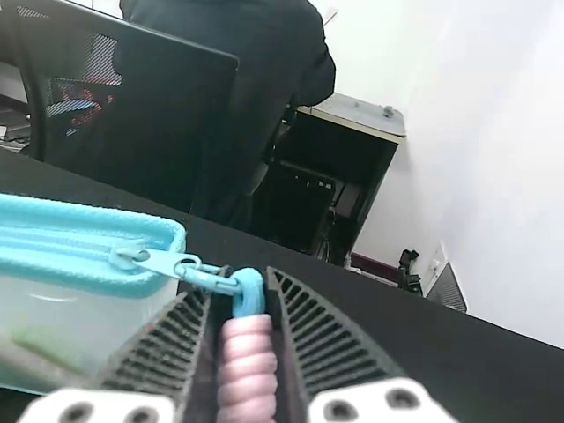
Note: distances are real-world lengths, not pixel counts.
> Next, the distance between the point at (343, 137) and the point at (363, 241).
Approximately 0.59 meters.
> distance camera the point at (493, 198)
About 1.42 meters.
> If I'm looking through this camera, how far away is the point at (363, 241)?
Approximately 2.04 meters.
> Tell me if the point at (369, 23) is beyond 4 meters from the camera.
no
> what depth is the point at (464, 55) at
Approximately 1.65 meters.
